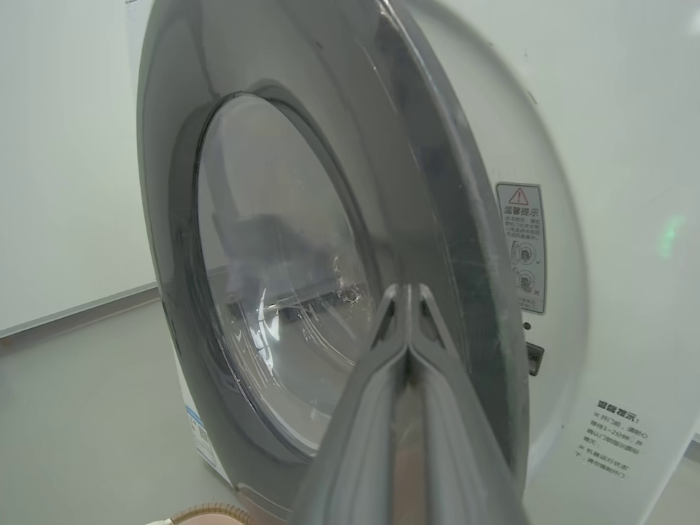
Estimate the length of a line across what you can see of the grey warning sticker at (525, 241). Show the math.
Real size: about 6.9 cm
Endpoints: (517, 184), (536, 312)
Size in the image = sqrt((536 - 517)^2 + (312 - 184)^2) = 129 px
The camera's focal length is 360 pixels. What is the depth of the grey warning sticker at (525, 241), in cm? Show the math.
Distance = focal length * real size / size in the image = 360 * 6.9 / 129 = 19.3 cm
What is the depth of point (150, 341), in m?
0.882
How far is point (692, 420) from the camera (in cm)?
15.8
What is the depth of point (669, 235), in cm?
14.7
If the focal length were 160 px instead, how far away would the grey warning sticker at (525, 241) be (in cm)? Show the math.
Distance = focal length * real size / size in the image = 160 * 6.9 / 129 = 8.6 cm
